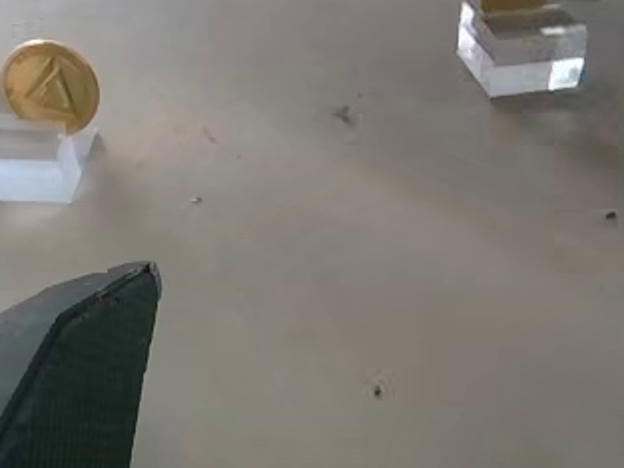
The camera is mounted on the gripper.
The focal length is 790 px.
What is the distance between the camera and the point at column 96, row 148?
19.6 centimetres, roughly.

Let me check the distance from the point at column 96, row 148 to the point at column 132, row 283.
Straight line: 11.0 centimetres.

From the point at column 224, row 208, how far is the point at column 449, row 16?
roughly 10.0 centimetres

